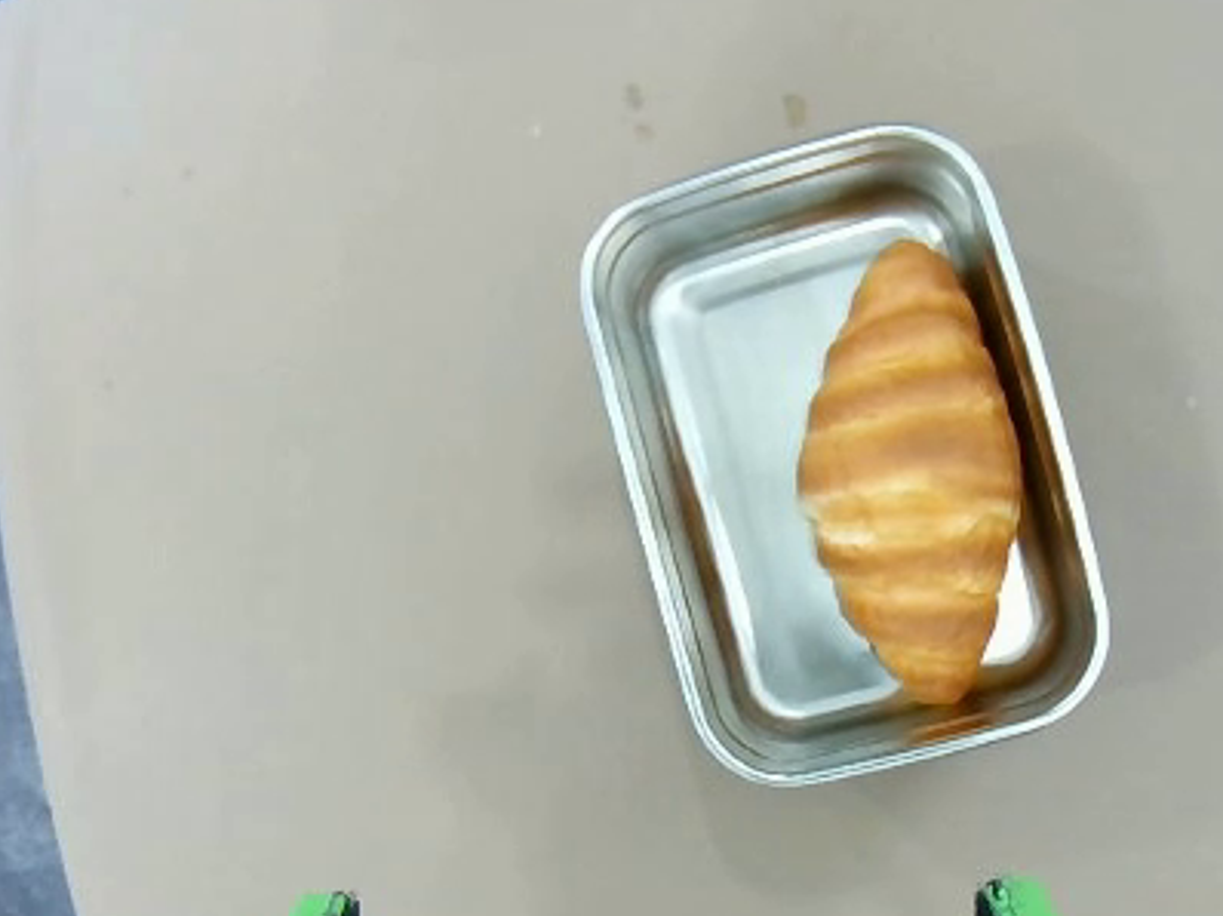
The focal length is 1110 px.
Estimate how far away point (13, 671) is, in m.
1.51
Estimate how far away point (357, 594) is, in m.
0.42
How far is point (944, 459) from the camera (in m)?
0.32
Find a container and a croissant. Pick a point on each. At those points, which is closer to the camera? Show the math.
Container: at (717, 284), depth ≈ 37.2 cm
Croissant: at (911, 471), depth ≈ 32.2 cm
Comparison: 32.2 < 37.2
Answer: croissant
